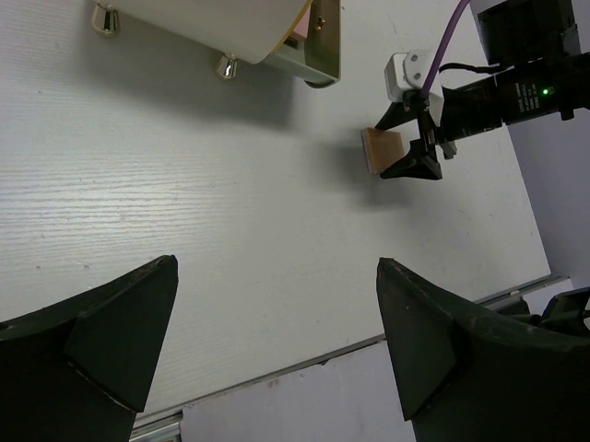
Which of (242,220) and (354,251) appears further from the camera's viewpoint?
(354,251)

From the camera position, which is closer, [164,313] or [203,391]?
[164,313]

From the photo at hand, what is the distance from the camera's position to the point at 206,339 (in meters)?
0.34

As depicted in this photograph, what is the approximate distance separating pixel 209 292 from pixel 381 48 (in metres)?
0.47

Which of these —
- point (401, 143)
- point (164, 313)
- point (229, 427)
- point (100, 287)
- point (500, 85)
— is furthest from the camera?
point (401, 143)

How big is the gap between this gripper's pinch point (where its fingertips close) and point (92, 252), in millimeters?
232

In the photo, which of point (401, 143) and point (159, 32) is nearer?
point (159, 32)

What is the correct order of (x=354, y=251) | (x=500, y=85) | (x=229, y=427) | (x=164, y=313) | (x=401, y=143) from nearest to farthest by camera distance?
(x=164, y=313) → (x=229, y=427) → (x=500, y=85) → (x=354, y=251) → (x=401, y=143)

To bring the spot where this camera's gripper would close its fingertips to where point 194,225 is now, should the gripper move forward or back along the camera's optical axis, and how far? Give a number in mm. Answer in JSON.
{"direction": "forward", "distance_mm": 214}

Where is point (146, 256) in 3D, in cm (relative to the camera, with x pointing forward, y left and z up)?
(33.4, 13.1, -3.0)

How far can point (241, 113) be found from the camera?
41.9 cm

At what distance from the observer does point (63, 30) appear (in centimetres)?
34.0

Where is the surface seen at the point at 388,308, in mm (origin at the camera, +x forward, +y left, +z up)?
(131, -36, -30)

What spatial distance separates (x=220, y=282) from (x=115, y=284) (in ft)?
0.85

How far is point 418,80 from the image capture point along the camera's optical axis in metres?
0.35

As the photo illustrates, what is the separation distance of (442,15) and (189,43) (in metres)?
0.55

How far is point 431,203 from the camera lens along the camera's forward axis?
555 mm

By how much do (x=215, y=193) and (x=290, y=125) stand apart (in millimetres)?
139

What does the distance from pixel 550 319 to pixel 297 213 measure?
1.163 ft

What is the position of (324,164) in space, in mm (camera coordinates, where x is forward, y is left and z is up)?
(464, -46, 77)

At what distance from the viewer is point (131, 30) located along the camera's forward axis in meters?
0.37

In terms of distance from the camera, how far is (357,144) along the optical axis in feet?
1.65

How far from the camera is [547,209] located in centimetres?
72.3

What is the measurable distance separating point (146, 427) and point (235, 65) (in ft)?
1.20

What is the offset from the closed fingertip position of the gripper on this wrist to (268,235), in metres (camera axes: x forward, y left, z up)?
(0.253, 0.016, 0.005)

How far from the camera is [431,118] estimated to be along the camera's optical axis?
384mm

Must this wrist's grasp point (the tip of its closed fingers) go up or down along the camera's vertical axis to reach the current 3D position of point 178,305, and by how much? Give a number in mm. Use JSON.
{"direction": "down", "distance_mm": 59}
